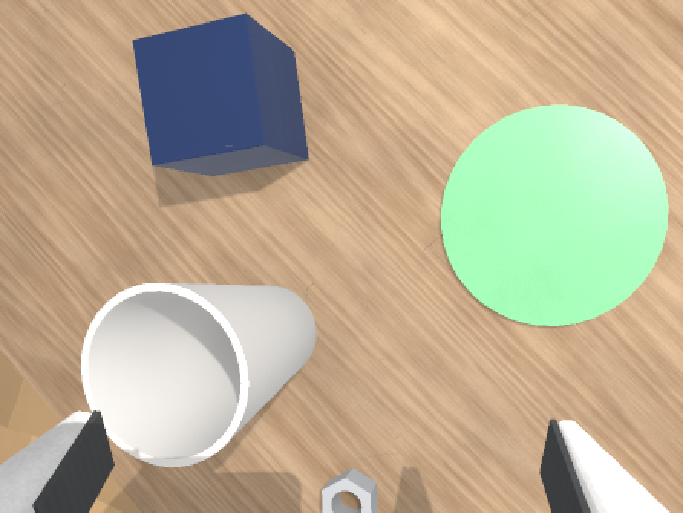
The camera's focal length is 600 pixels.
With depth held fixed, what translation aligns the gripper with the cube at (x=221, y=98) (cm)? left 5.7; up 4.3
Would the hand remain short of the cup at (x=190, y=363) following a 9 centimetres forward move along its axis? Yes
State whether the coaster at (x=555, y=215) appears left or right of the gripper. right
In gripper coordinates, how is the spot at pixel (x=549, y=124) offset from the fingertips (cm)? right 8.7; up 2.9; forward 17.4
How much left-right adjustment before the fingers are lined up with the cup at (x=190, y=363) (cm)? left 7.9
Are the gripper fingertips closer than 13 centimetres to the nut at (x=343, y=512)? No
